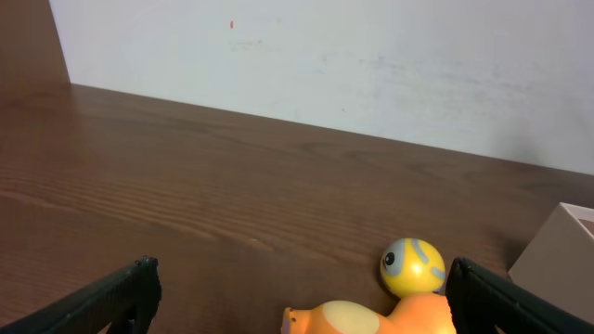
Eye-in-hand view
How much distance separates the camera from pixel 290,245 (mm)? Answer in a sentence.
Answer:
Looking through the camera, pixel 290,245 is about 335mm away.
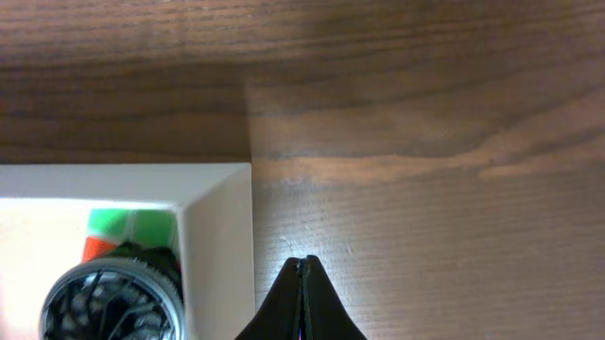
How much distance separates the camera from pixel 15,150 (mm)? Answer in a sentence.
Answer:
Looking through the camera, pixel 15,150 is about 186mm away.
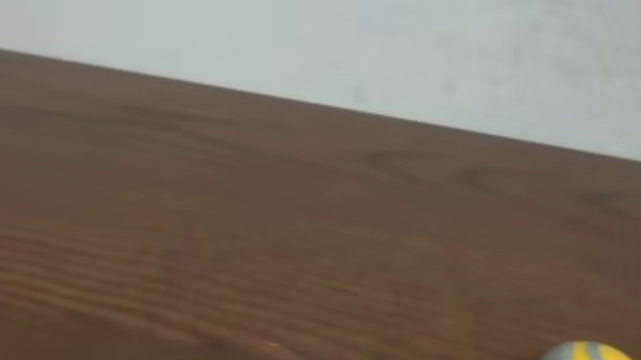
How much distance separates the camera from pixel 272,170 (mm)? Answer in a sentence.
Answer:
Looking through the camera, pixel 272,170 is about 504mm away.
